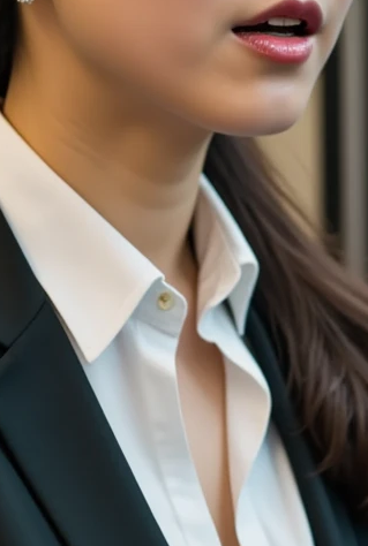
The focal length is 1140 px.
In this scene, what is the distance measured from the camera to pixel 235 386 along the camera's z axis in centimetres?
111

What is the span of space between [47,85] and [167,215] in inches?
6.5

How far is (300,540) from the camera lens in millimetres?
1074

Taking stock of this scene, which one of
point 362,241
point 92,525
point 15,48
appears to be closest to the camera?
point 92,525

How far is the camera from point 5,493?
2.83 feet

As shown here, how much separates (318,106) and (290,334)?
1.36 meters

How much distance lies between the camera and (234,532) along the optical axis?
1031 mm

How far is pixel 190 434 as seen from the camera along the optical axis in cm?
107

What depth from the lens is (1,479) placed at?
87 centimetres

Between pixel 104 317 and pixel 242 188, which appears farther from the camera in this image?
pixel 242 188

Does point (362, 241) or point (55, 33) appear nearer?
point (55, 33)

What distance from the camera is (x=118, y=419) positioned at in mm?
980

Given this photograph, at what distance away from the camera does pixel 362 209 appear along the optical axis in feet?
8.15

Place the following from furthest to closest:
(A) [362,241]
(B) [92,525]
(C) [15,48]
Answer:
(A) [362,241], (C) [15,48], (B) [92,525]

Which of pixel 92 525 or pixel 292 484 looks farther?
pixel 292 484

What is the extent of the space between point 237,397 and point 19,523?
31 centimetres

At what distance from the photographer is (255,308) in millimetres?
1226

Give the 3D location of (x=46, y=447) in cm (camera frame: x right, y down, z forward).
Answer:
(-11, 14, 90)

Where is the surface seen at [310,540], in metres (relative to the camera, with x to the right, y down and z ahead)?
(0.12, 0.25, 1.08)

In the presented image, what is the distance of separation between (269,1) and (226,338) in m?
0.37

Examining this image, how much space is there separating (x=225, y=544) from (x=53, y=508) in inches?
8.4

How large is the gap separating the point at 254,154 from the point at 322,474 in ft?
1.19

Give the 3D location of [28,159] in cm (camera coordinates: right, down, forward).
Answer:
(-14, -10, 100)
